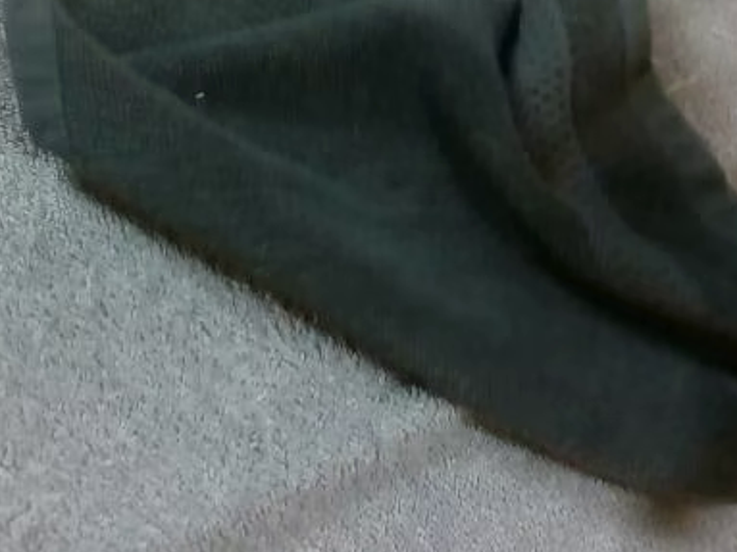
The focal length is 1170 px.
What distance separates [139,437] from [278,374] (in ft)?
0.156

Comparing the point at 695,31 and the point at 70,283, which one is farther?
the point at 695,31

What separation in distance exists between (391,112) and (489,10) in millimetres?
54

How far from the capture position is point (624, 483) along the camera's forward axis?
0.402m

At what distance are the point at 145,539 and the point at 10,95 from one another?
13.7 centimetres

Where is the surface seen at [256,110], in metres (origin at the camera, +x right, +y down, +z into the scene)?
(-0.036, -0.054, 0.377)

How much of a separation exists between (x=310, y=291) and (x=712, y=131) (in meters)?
0.187

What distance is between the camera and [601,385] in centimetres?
39.8

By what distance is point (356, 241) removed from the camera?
14.83 inches

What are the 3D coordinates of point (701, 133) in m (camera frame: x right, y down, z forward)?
(0.128, -0.055, 0.458)

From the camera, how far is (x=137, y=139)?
1.170 feet

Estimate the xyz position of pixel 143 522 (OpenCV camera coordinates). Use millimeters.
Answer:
(-64, 70, 332)

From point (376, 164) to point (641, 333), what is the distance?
0.360ft

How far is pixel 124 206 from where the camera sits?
35.5 cm

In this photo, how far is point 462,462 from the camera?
0.380 m

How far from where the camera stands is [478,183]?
1.318ft

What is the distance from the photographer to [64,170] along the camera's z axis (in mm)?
349

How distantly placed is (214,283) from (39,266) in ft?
0.175

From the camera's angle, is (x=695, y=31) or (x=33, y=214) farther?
(x=695, y=31)

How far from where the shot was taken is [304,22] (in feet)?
1.276
